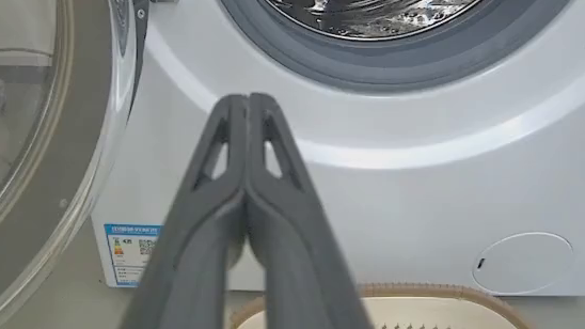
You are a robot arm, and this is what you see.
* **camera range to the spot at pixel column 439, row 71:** 49.3 centimeters.
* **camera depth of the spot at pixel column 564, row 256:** 63.9 centimeters.
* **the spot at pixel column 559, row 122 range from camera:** 51.1 centimeters.
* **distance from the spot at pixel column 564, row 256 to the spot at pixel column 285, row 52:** 41.4 centimeters.
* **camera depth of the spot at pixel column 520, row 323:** 50.9 centimeters.
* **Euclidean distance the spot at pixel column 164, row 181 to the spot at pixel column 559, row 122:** 39.5 centimeters.
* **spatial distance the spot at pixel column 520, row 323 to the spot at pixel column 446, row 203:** 13.0 centimeters.
